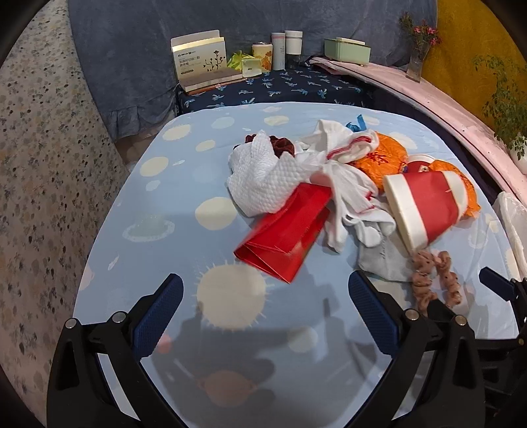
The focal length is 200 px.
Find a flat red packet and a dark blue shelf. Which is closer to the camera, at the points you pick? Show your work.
Flat red packet: at (287, 234), depth ≈ 14.5 cm
Dark blue shelf: at (280, 89), depth ≈ 55.0 cm
Comparison: 14.5 < 55.0
Closer to the camera: flat red packet
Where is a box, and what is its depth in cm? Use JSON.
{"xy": [204, 59], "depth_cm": 59.1}
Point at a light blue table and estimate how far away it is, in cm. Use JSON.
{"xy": [138, 237], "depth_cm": 20.0}
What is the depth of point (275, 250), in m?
0.139
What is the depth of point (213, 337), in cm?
13.6
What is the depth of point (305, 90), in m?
0.550
